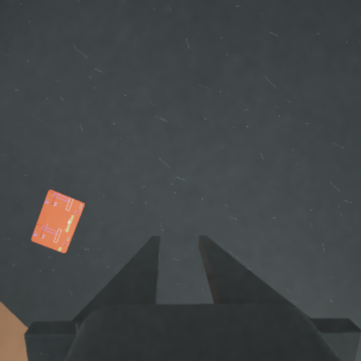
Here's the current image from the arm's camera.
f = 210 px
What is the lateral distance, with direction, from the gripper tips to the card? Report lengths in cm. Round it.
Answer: left by 17
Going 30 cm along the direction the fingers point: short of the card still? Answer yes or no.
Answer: No.
